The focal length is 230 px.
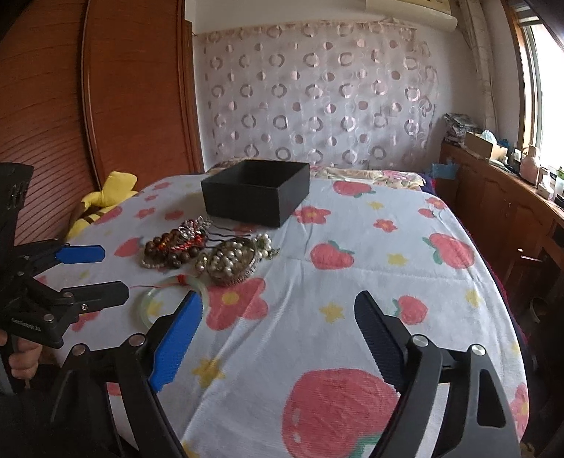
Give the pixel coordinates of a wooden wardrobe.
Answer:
[95, 98]

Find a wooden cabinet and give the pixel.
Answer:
(500, 208)

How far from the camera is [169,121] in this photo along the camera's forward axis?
110.5 cm

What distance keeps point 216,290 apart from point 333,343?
11.9 cm

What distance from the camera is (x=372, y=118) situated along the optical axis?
5.869 feet

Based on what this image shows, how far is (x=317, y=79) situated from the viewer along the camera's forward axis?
1.72 meters

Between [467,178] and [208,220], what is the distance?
73.51 inches

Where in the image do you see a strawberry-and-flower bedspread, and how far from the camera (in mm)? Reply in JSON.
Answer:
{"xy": [352, 288], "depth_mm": 202}

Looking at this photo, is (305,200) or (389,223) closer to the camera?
(389,223)

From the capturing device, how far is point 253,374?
134mm

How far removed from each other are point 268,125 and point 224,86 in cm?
63.8

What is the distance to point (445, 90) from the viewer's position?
4.599 ft

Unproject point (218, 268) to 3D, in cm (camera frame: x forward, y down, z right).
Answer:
(21.9, 3.9, -6.4)

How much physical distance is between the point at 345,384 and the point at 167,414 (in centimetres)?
12.6

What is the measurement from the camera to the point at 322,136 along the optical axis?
2004 millimetres

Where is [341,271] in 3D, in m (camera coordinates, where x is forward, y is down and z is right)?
(0.224, 0.043, 0.061)

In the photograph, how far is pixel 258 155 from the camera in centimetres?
224.0

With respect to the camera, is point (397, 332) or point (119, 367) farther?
point (397, 332)

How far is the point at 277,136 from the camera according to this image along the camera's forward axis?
2.10m
